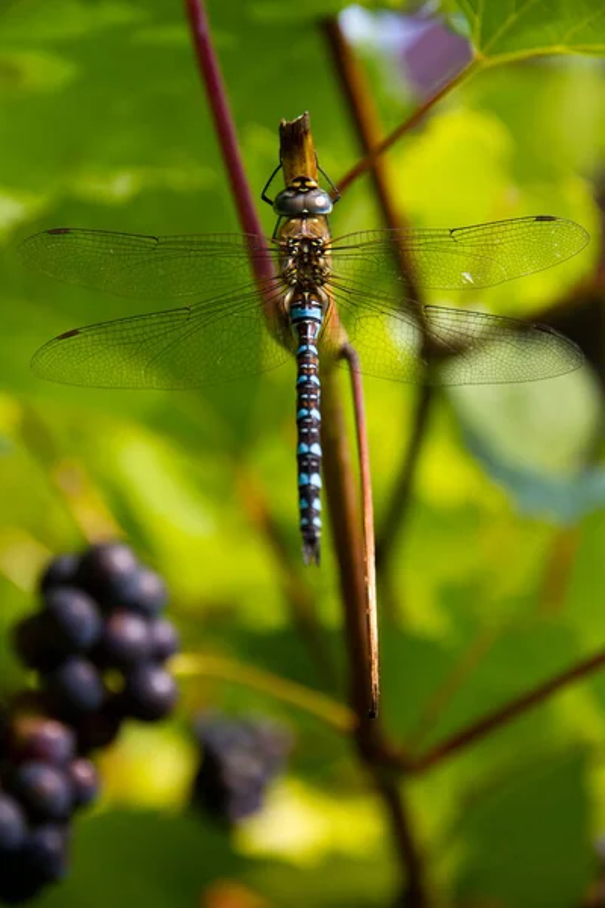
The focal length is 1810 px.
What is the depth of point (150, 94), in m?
0.324
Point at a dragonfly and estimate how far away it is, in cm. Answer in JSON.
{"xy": [303, 310], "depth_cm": 29.1}
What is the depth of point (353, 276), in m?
0.315
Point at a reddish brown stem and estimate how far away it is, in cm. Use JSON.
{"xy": [366, 525], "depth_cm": 23.6}
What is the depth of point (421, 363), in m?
0.313
